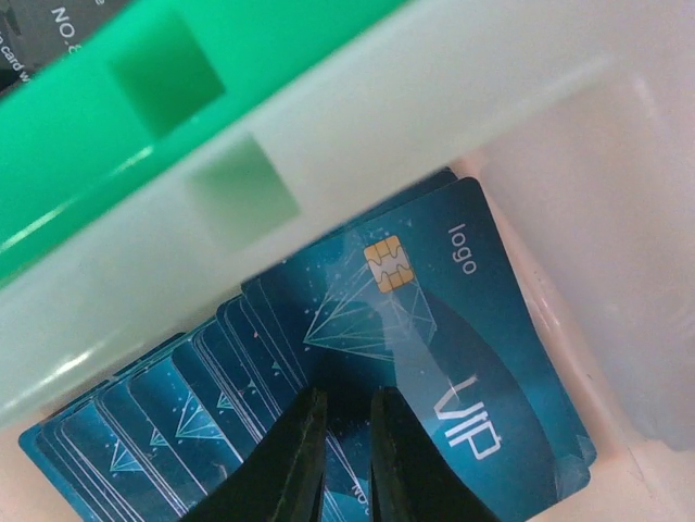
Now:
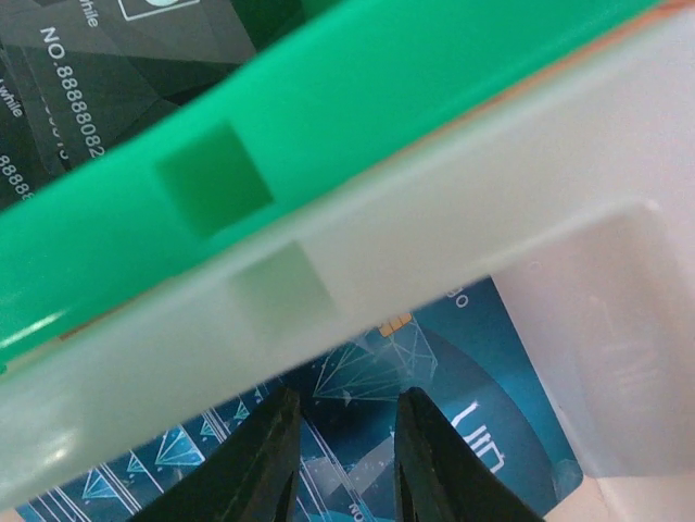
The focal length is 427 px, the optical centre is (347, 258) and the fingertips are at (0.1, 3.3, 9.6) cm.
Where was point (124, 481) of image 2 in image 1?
[148, 454]
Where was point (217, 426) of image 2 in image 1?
[236, 398]
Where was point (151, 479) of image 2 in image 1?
[174, 453]
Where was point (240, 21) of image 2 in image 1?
out of view
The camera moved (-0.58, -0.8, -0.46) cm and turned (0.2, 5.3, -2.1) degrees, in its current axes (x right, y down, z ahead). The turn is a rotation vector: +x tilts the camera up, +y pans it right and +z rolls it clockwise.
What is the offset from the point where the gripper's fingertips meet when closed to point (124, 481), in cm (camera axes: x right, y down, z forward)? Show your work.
Match in image 1: (148, 454)
Lens distortion: small
Corrected for the turn = (148, 454) rotated by (-0.2, -5.3, 2.1) degrees = (90, 457)
Disparity in x = 90 - 124 = -34 px
Pixels from centre = 90 - 347 = -257 px
Depth = (focal length * move right - pixels from centre * move ahead) / disparity = (427 * (-0.58) - (-257) * (-0.46)) / (-34) = (-247.66 - 118.22) / (-34) = -365.88 / (-34) = 10.8 cm
Right of the camera = (x - centre x) * depth / focal length = (124 - 347) * 10.8 / 427 = -5.6 cm
Down from the camera = (y - centre y) * depth / focal length = (481 - 258) * 10.8 / 427 = 5.6 cm
From the fingertips = (right, down, depth) - fingertips = (-5.6, 5.6, 10.8) - (0.1, 3.3, 9.6) = (-5.7, 2.3, 1.2) cm
Is that point where the fingertips would close? no
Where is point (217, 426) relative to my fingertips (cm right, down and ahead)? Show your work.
Match in image 1: (236, 398)
Lens distortion: small
Corrected for the turn = (236, 398) rotated by (-0.2, -5.3, 2.1) degrees = (187, 399)
Disparity in x = 187 - 217 = -30 px
Pixels from centre = 187 - 347 = -160 px
Depth = (focal length * move right - pixels from centre * move ahead) / disparity = (427 * (-0.58) - (-160) * (-0.46)) / (-30) = (-247.66 - 73.6) / (-30) = -321.26 / (-30) = 10.7 cm
Right of the camera = (x - centre x) * depth / focal length = (217 - 347) * 10.7 / 427 = -3.3 cm
Down from the camera = (y - centre y) * depth / focal length = (426 - 258) * 10.7 / 427 = 4.2 cm
From the fingertips = (right, down, depth) - fingertips = (-3.3, 4.2, 10.7) - (0.1, 3.3, 9.6) = (-3.4, 0.9, 1.1) cm
Is that point where the fingertips would close? maybe
